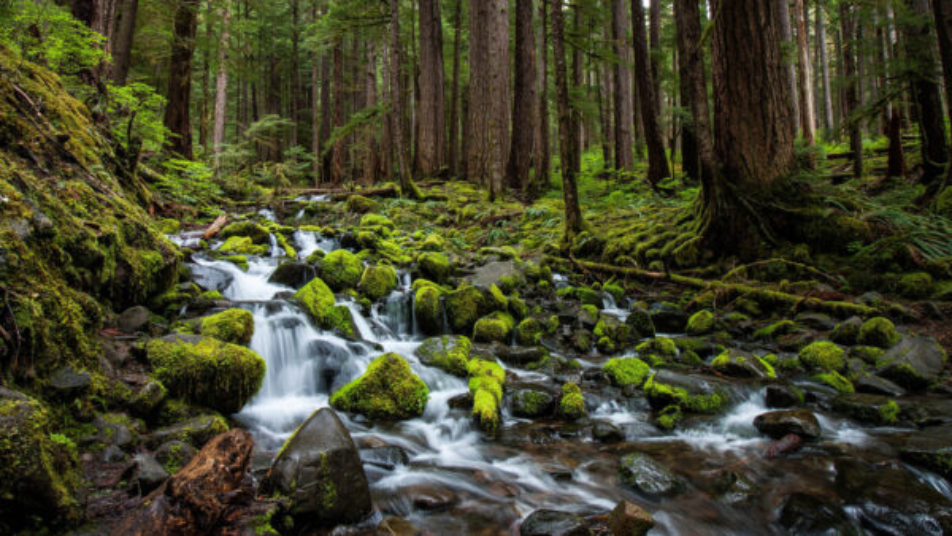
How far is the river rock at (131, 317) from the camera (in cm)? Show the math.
Edges: (117, 319), (150, 319)
Actual size ≈ 30.5 cm
Apparent size = 150 - 117 = 33 px
Focal length ≈ 460 px
Depth = focal length · actual size / apparent size = 460 · 30.5 / 33 = 425.2 cm
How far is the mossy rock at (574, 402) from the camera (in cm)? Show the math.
Edges: (572, 382), (572, 419)
Actual size ≈ 37.6 cm
Apparent size = 419 - 382 = 37 px
Depth = focal length · actual size / apparent size = 460 · 37.6 / 37 = 467.5 cm
